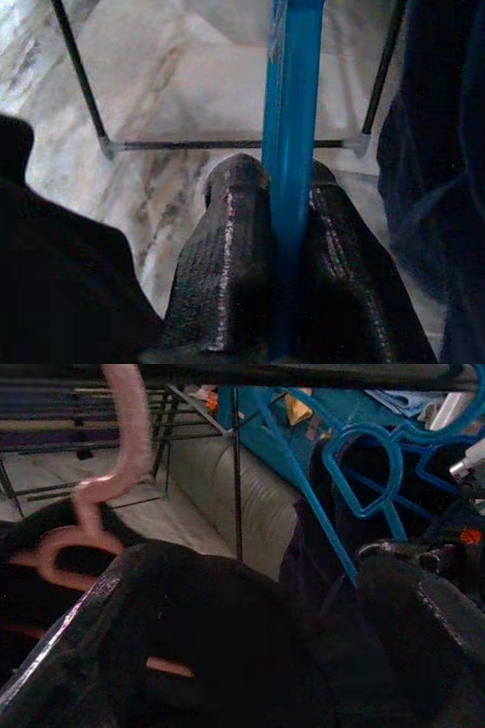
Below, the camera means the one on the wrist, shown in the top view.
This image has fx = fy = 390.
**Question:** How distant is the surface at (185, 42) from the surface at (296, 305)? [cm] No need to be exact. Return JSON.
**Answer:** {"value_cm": 95}

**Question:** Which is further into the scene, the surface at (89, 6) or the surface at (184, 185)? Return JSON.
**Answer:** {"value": "surface at (89, 6)"}

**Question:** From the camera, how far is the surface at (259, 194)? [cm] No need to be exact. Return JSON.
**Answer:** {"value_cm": 7}

